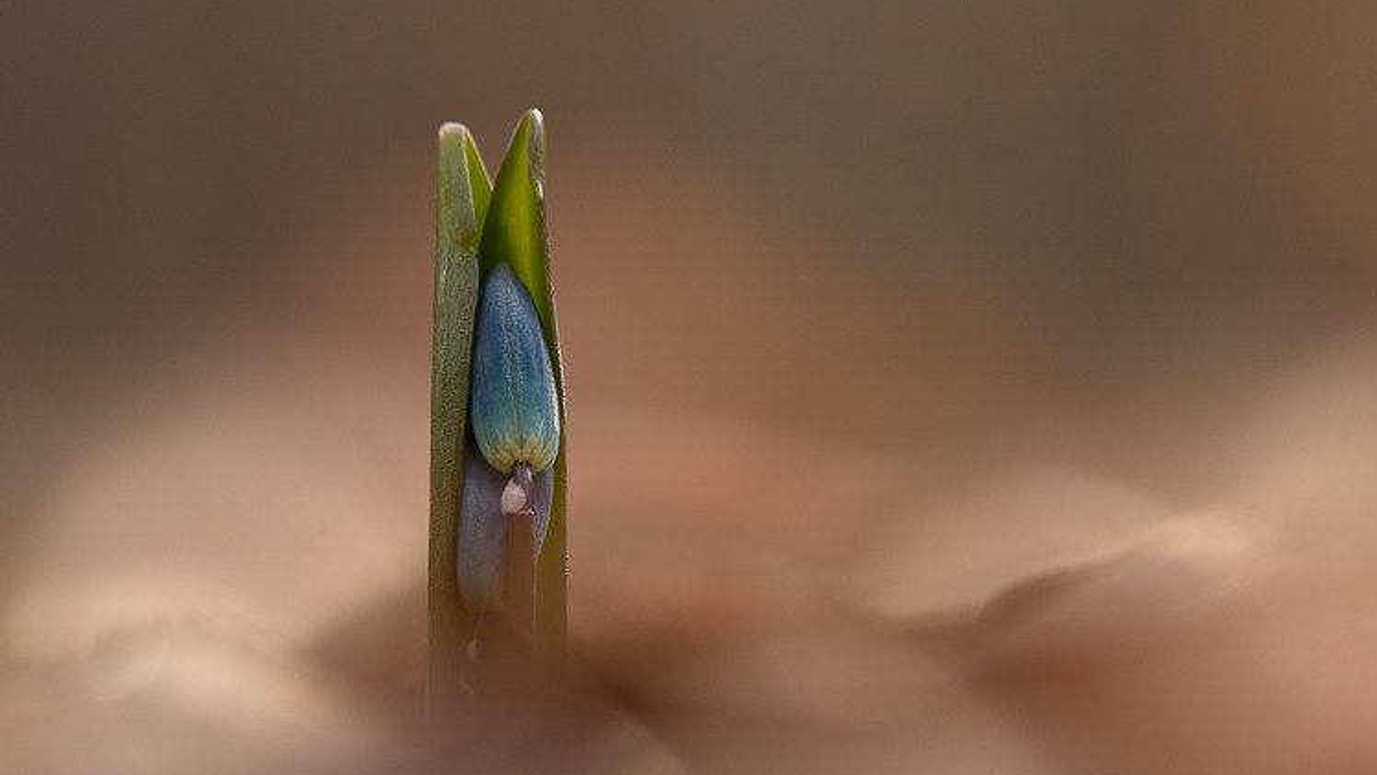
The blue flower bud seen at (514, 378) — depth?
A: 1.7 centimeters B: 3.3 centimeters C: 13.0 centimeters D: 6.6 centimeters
C
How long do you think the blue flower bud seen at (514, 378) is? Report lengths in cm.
1.1 centimeters
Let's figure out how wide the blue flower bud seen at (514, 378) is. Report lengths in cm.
0.4 centimeters
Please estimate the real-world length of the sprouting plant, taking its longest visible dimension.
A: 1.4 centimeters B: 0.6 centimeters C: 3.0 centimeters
C
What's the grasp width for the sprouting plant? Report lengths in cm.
0.7 centimeters
